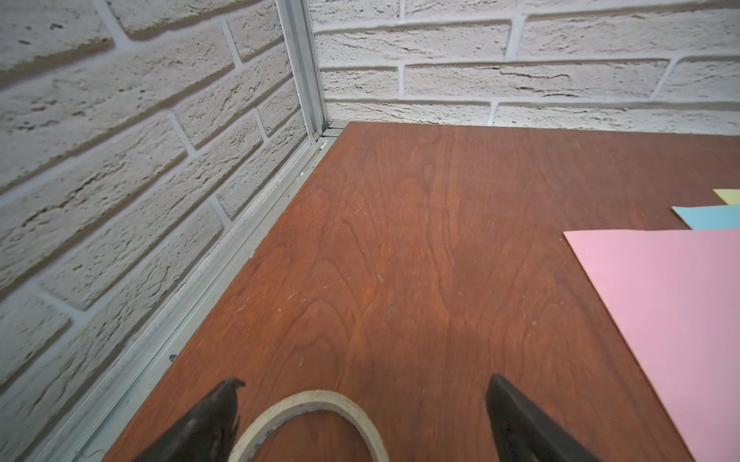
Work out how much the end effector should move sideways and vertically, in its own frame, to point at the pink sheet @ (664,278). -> right: 22.4 centimetres, down: 2.4 centimetres
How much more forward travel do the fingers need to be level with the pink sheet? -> 9.8 centimetres
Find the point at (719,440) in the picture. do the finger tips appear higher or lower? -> higher
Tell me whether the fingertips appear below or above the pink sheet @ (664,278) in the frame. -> below
